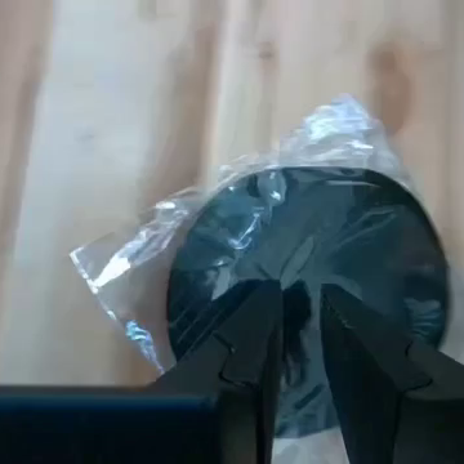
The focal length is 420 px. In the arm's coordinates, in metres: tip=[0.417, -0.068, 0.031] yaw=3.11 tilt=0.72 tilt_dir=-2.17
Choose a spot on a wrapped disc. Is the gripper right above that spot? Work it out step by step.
Wrapped disc: at (306, 290)
Going straight down, the gripper lands at: (289, 310)
Error right in the image ~ 0.005 m
Error up in the image ~ 0.006 m
Image right, in the arm's axes = (cos(yaw), sin(yaw)) = (cos(3.11), sin(3.11)) = (-1.000, 0.032)
Image up, in the arm's axes = (-sin(yaw), cos(yaw)) = (-0.032, -1.000)
Move = error right * image right + error up * image up = 0.005 * (-1.000, 0.032) + 0.006 * (-0.032, -1.000) = (-0.005, -0.006) m
New position = tip + move = (0.417, -0.068) + (-0.005, -0.006) = (0.412, -0.074) m
Distance to move = sqrt((-0.005)**2 + (-0.006)**2) = 0.008 m
Lined up (within 0.02 m)? 0.008 < 0.02, so yes
